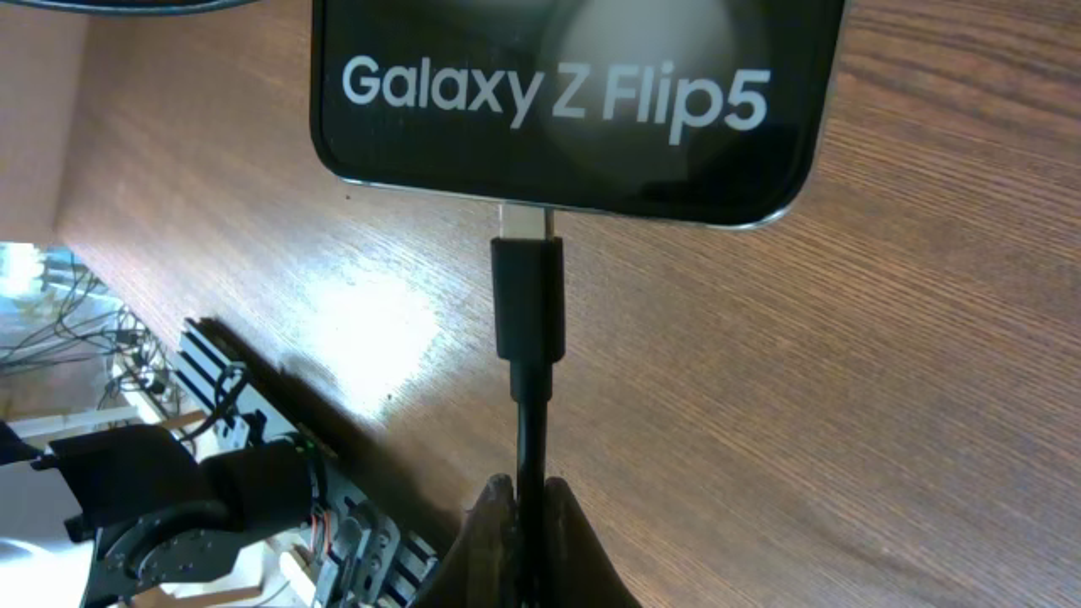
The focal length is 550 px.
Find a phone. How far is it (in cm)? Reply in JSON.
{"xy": [617, 107], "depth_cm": 6.7}
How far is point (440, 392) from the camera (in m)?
0.363
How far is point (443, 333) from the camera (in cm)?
36.1
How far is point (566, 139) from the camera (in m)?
0.070
